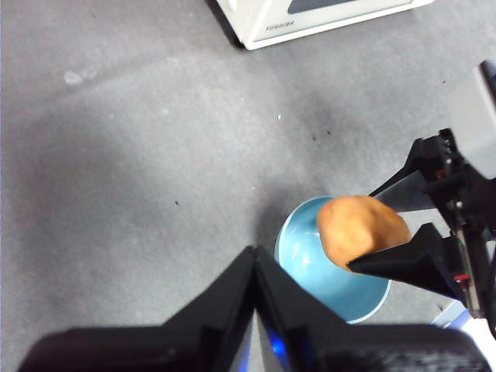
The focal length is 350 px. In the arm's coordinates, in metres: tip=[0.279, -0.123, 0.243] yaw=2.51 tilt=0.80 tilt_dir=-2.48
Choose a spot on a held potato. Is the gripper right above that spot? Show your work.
Held potato: at (360, 228)
Spot straight below the gripper: (186, 312)
Offset right in the image ≈ 0.114 m
Offset up in the image ≈ 0.055 m
Image right, in the arm's axes = (cos(yaw), sin(yaw)) = (cos(2.51), sin(2.51)) = (-0.807, 0.590)
Image up, in the arm's axes = (-sin(yaw), cos(yaw)) = (-0.590, -0.807)
Move = offset right × image right + offset up × image up = 0.114 × (-0.807, 0.590) + 0.055 × (-0.590, -0.807) = (-0.124, 0.023) m
New position = tip + move = (0.279, -0.123) + (-0.124, 0.023) = (0.155, -0.100) m
Distance to move = √((-0.124)² + 0.023²) = 0.126 m
Lined up (within 0.02 m)? 0.126 ≥ 0.02, so no
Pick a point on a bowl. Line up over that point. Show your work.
Bowl: at (310, 264)
Spot straight below the gripper: (186, 312)
Offset right in the image ≈ 0.129 m
Offset up in the image ≈ 0.051 m
Image right, in the arm's axes = (cos(yaw), sin(yaw)) = (cos(2.51), sin(2.51)) = (-0.807, 0.590)
Image up, in the arm's axes = (-sin(yaw), cos(yaw)) = (-0.590, -0.807)
Move = offset right × image right + offset up × image up = 0.129 × (-0.807, 0.590) + 0.051 × (-0.590, -0.807) = (-0.134, 0.035) m
New position = tip + move = (0.279, -0.123) + (-0.134, 0.035) = (0.145, -0.088) m
Distance to move = √((-0.134)² + 0.035²) = 0.138 m
Lined up before the move (within 0.02 m)? 0.138 ≥ 0.02, so no
